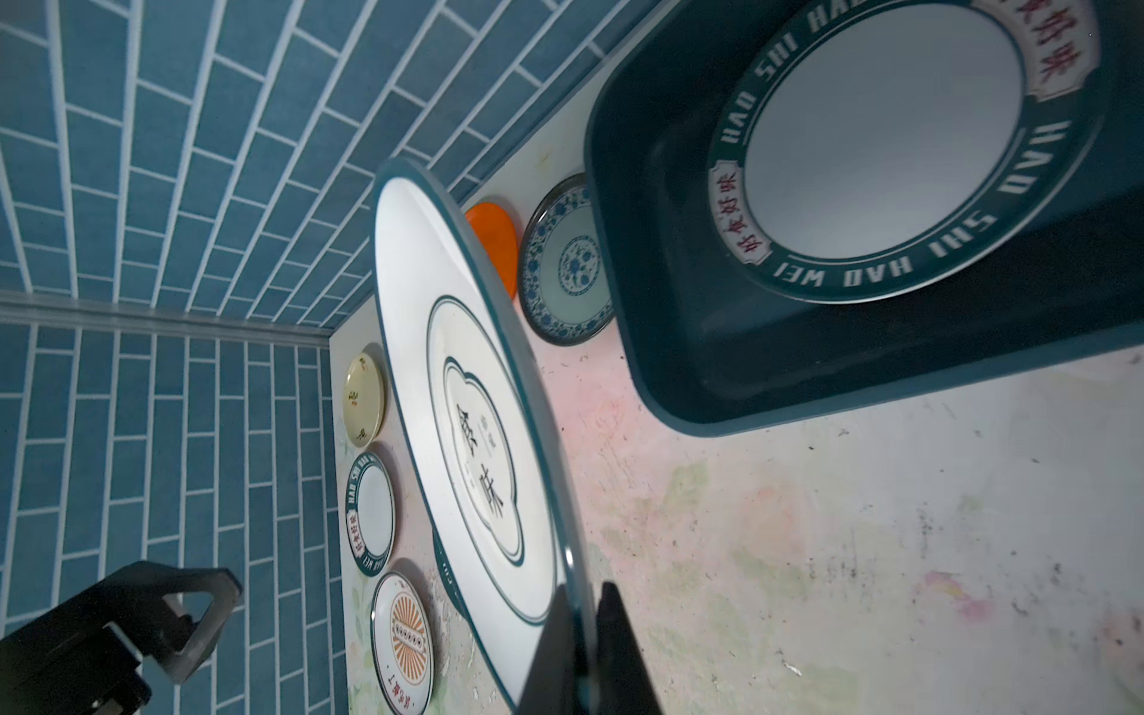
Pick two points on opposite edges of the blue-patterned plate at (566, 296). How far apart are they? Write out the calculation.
Real span ≈ 14.7 cm
Edge pixels: (544, 198), (575, 344)
Span in the image = √((575 − 544)² + (344 − 198)²) = 149 px
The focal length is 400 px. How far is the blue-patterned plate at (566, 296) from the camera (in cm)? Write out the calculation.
Distance = focal length × real span / span in the image = 400 × 14.7 / 149 = 39.5 cm
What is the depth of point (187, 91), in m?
0.367
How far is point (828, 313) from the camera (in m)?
0.255
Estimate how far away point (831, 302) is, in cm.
23.5
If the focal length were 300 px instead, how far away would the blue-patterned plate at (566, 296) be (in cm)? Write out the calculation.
Distance = focal length × real span / span in the image = 300 × 14.7 / 149 = 29.6 cm
